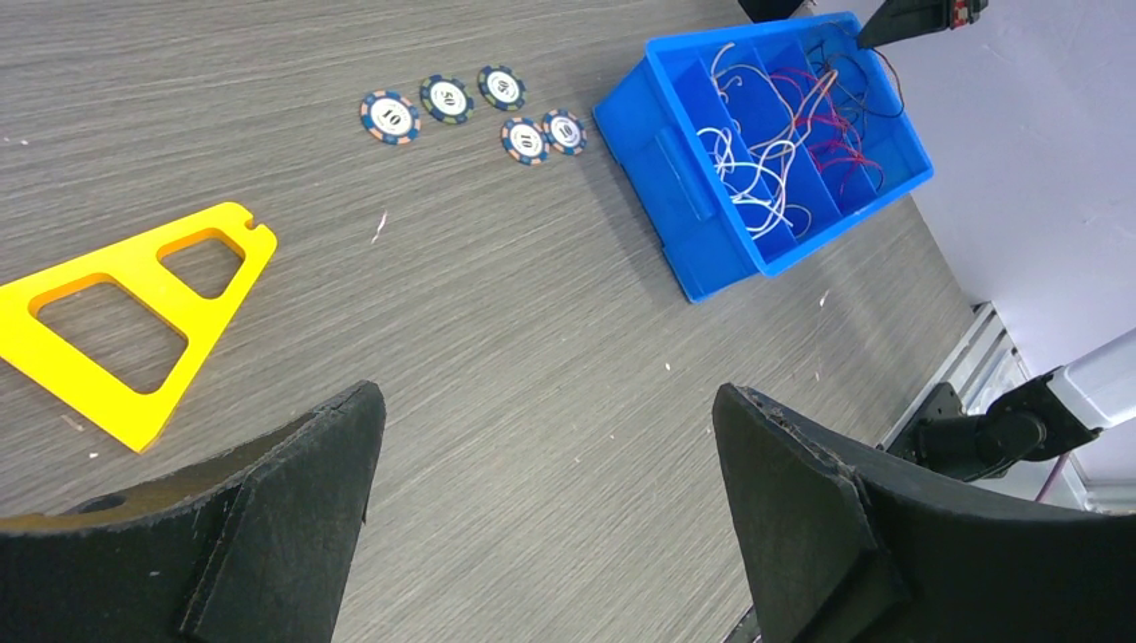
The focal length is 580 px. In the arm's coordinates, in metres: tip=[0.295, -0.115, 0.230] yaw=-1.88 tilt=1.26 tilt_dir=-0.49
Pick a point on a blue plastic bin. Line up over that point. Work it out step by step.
Blue plastic bin: pixel (665, 103)
Spot straight below the gripper: (373, 467)
Gap right in the picture ≈ 0.166 m
Gap up in the picture ≈ 0.266 m
Picture right, in the arm's axes = (cos(yaw), sin(yaw)) = (cos(-1.88), sin(-1.88)) = (-0.304, -0.953)
Picture up, in the arm's axes = (-sin(yaw), cos(yaw)) = (0.953, -0.304)
Move = gap right × picture right + gap up × picture up = 0.166 × (-0.304, -0.953) + 0.266 × (0.953, -0.304) = (0.203, -0.239) m
Goal = tip + move = (0.295, -0.115) + (0.203, -0.239) = (0.498, -0.354) m
Distance to move = √(0.203² + (-0.239)²) = 0.314 m
Already lined up (within 0.02 m)? 0.314 ≥ 0.02, so no
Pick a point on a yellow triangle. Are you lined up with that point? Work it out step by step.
Yellow triangle: pixel (131, 414)
Spot straight below the gripper: (373, 467)
Gap right in the picture ≈ -0.116 m
Gap up in the picture ≈ 0.016 m
Picture right, in the arm's axes = (cos(yaw), sin(yaw)) = (cos(-1.88), sin(-1.88)) = (-0.304, -0.953)
Picture up, in the arm's axes = (-sin(yaw), cos(yaw)) = (0.953, -0.304)
Move = gap right × picture right + gap up × picture up = -0.116 × (-0.304, -0.953) + 0.016 × (0.953, -0.304) = (0.051, 0.106) m
Goal = tip + move = (0.295, -0.115) + (0.051, 0.106) = (0.346, -0.009) m
Distance to move = √(0.051² + 0.106²) = 0.118 m
Lined up (within 0.02 m)? 0.118 ≥ 0.02, so no
